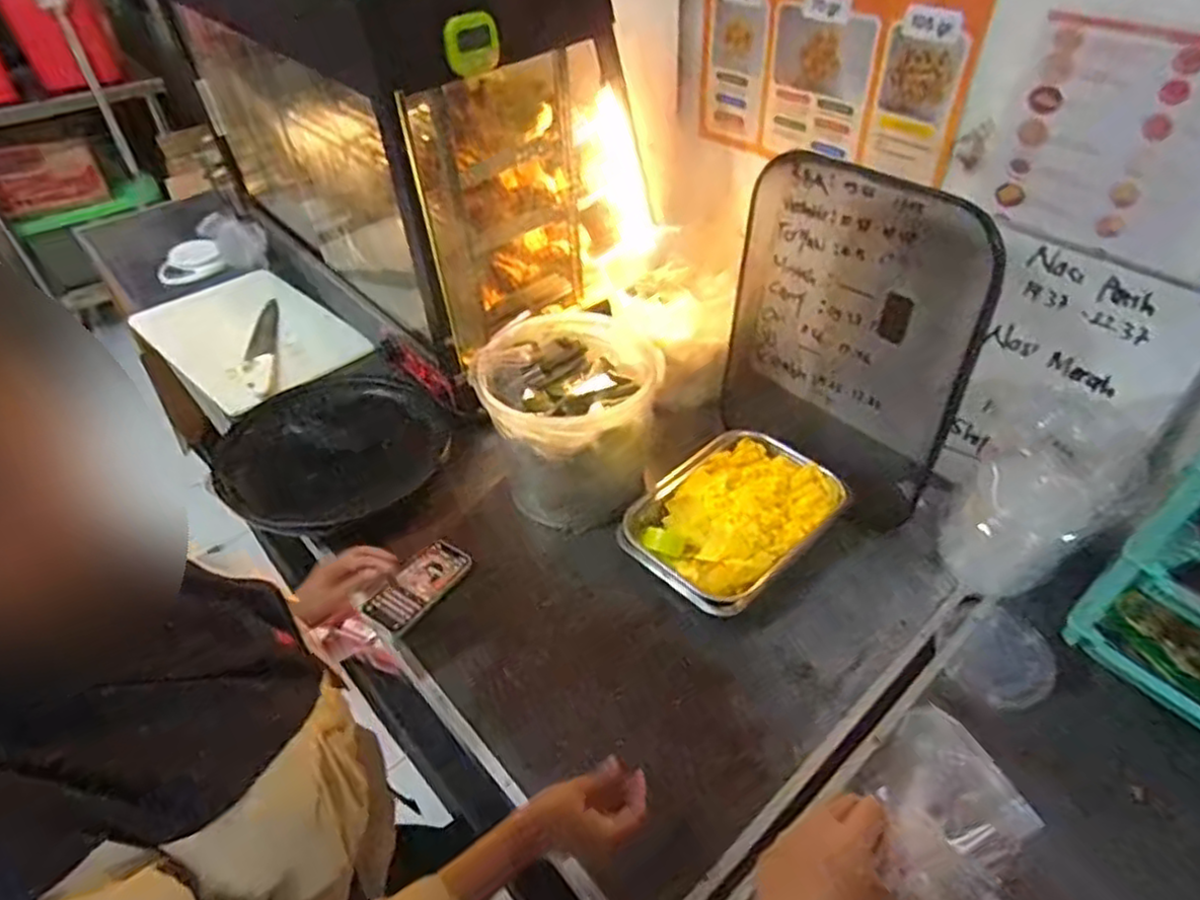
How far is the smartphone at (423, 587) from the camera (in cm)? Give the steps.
Edge pixels: (376, 623), (459, 548)
Actual size parallel to the image plane ≈ 15.1 cm
Size in pixels = √((459 − 376)² + (623 − 548)²) = 112 px
Focal length ≈ 700 px
Distance from the camera = focal length × actual size / size in pixels = 700 × 15.1 / 112 = 94.4 cm
